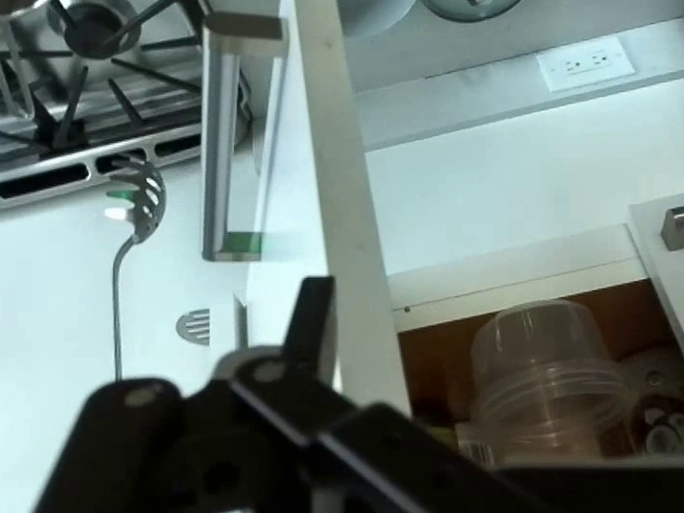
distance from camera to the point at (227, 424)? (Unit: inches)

around 4.5 in

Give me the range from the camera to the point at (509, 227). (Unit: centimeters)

around 90.9 cm

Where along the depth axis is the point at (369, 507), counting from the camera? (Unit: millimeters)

around 87 mm

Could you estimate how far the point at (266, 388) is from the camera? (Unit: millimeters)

around 113 mm

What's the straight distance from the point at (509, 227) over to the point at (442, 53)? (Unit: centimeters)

around 29.2 cm

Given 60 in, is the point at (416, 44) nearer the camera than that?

yep

